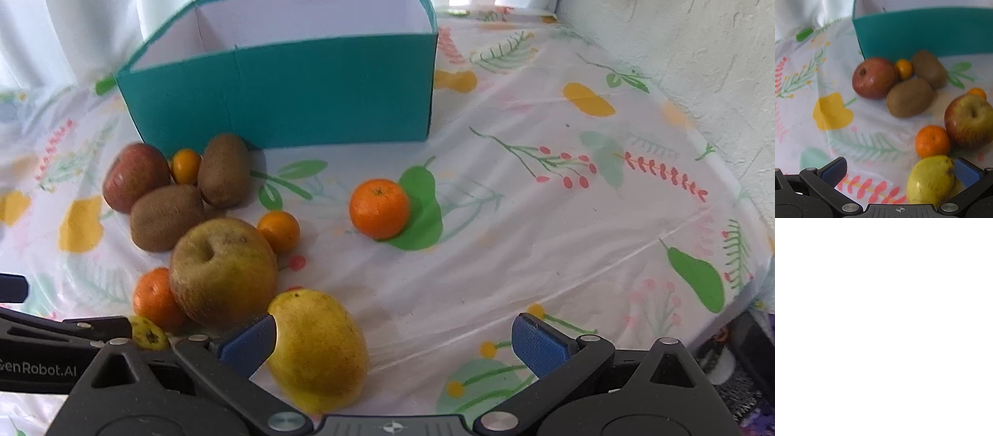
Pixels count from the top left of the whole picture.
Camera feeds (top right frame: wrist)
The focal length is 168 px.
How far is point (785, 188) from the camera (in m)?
0.06
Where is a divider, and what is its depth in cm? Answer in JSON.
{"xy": [867, 0], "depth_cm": 33.7}
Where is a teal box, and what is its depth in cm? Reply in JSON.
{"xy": [933, 30], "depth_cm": 23.4}
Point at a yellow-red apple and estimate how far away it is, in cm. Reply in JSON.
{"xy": [971, 120], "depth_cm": 17.3}
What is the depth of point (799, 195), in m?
0.06
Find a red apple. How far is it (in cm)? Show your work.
Pixel: (874, 78)
Edges: (859, 95), (889, 61)
Span in pixels = sqrt((889 - 859)^2 + (95 - 61)^2) = 45 px
True span: about 6.5 cm
Distance = focal length * true span / span in pixels = 168 * 6.5 / 45 = 24.3 cm
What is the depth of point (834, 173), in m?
0.11
